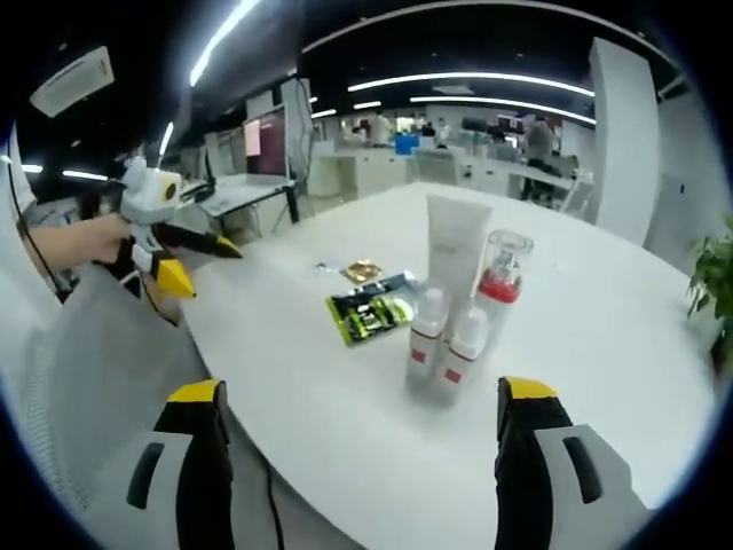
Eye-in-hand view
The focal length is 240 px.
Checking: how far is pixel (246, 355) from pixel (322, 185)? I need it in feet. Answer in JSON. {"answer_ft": 11.8}
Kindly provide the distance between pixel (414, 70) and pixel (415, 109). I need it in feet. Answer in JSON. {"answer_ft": 3.6}
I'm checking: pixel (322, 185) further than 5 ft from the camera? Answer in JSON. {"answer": true}
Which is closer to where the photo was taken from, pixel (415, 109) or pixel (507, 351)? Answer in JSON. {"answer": "pixel (507, 351)"}
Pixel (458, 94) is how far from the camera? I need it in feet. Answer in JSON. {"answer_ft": 12.9}
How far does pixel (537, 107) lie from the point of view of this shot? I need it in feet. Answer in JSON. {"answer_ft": 9.8}
